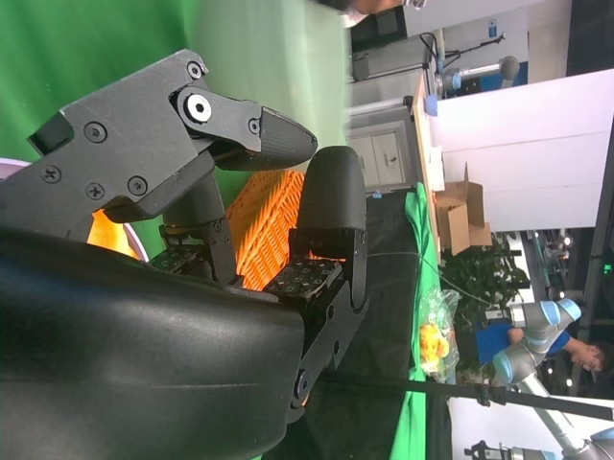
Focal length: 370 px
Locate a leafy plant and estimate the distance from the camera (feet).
(484,278), 16 ft
